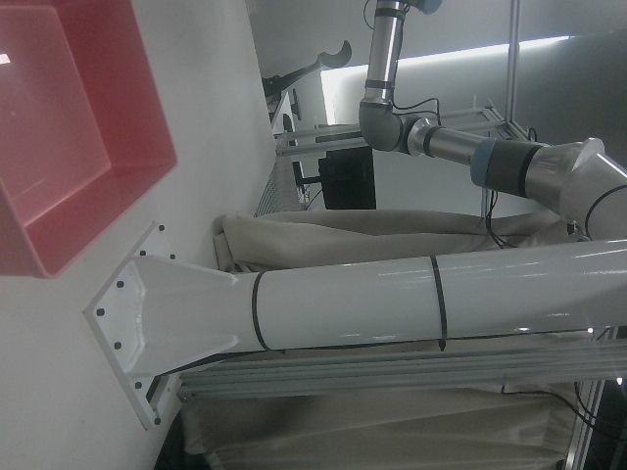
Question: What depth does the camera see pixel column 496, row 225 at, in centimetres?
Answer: 107.5

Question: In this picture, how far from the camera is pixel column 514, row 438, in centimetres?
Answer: 126.5

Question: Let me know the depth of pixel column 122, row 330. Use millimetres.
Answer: 637

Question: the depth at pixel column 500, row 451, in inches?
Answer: 50.7

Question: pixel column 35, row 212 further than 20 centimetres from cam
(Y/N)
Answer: Y

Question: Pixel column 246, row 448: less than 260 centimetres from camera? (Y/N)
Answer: Y

